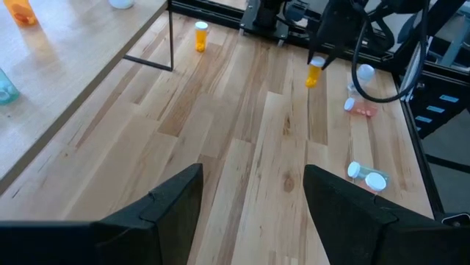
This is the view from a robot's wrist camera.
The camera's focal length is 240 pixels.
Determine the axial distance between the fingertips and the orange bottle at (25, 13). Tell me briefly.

8.6 in along the approach axis.

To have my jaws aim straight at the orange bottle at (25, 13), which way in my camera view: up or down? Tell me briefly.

Should be up.

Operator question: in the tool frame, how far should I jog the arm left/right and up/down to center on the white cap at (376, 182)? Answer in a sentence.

It's 7.5 in right and 5.0 in down in the gripper's frame.

